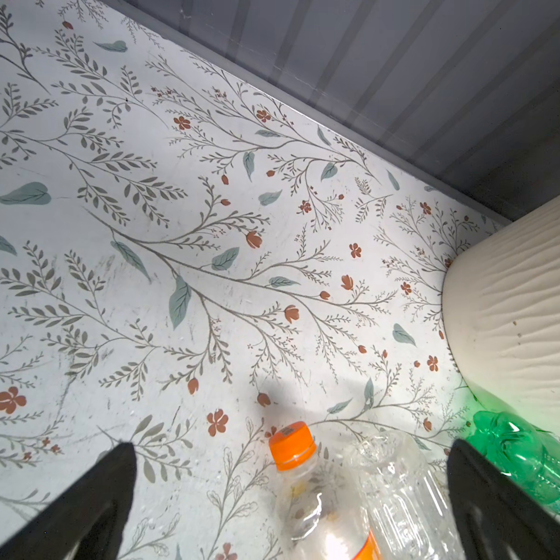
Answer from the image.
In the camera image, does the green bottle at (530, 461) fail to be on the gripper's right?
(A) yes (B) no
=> (B)
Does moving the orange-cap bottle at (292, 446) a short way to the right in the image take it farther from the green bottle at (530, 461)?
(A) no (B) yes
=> (A)
